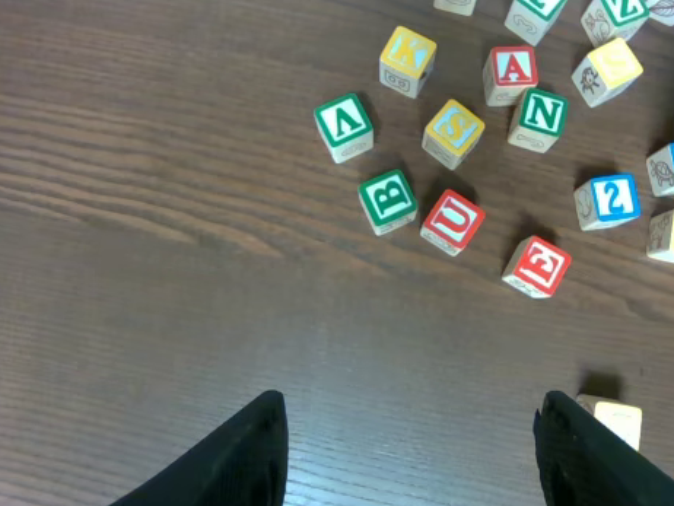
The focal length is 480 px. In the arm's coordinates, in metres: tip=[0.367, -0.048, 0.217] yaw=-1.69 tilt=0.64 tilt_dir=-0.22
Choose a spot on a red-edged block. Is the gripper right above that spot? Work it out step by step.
Red-edged block: pixel (454, 220)
Spot straight below the gripper: (380, 362)
Gap right in the image ≈ 0.045 m
Gap up in the image ≈ 0.090 m
Image right, in the arm's axes = (cos(yaw), sin(yaw)) = (cos(-1.69), sin(-1.69)) = (-0.119, -0.993)
Image up, in the arm's axes = (-sin(yaw), cos(yaw)) = (0.993, -0.119)
Move = gap right · image right + gap up · image up = 0.045 · (-0.119, -0.993) + 0.090 · (0.993, -0.119) = (0.084, -0.055) m
Target = tip + move = (0.367, -0.048) + (0.084, -0.055) = (0.451, -0.103) m
Distance to move = √(0.084² + (-0.055)²) = 0.100 m
Lined up (within 0.02 m)? 0.100 ≥ 0.02, so no
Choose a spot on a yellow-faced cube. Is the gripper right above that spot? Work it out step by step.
Yellow-faced cube: pixel (454, 129)
Spot straight below the gripper: (380, 362)
Gap right in the image ≈ 0.044 m
Gap up in the image ≈ 0.151 m
Image right, in the arm's axes = (cos(yaw), sin(yaw)) = (cos(-1.69), sin(-1.69)) = (-0.119, -0.993)
Image up, in the arm's axes = (-sin(yaw), cos(yaw)) = (0.993, -0.119)
Move = gap right · image right + gap up · image up = 0.044 · (-0.119, -0.993) + 0.151 · (0.993, -0.119) = (0.145, -0.062) m
Target = tip + move = (0.367, -0.048) + (0.145, -0.062) = (0.512, -0.110) m
Distance to move = √(0.145² + (-0.062)²) = 0.158 m
Lined up (within 0.02 m)? 0.158 ≥ 0.02, so no
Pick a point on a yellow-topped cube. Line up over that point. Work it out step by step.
Yellow-topped cube: pixel (406, 63)
Spot straight below the gripper: (380, 362)
Gap right in the image ≈ 0.013 m
Gap up in the image ≈ 0.196 m
Image right, in the arm's axes = (cos(yaw), sin(yaw)) = (cos(-1.69), sin(-1.69)) = (-0.119, -0.993)
Image up, in the arm's axes = (-sin(yaw), cos(yaw)) = (0.993, -0.119)
Move = gap right · image right + gap up · image up = 0.013 · (-0.119, -0.993) + 0.196 · (0.993, -0.119) = (0.193, -0.036) m
Target = tip + move = (0.367, -0.048) + (0.193, -0.036) = (0.560, -0.084) m
Distance to move = √(0.193² + (-0.036)²) = 0.196 m
Lined up before the move (within 0.02 m)? 0.196 ≥ 0.02, so no
